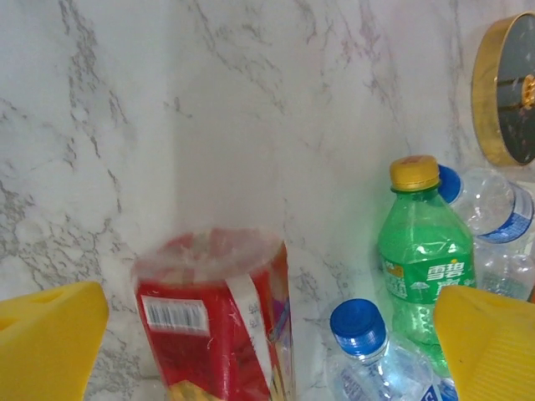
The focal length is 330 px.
Q: Is the yellow cap left or right of the robot hand? Answer in a sentence.
A: Relative to my fingers, the yellow cap is on my right.
Q: Am I, at my fingertips, closer than 3 inches to the green bottle? True or false?
A: false
Q: Tool tip moves 7 inches along its heading. Still short of the yellow cap afterwards? True or false?
A: false
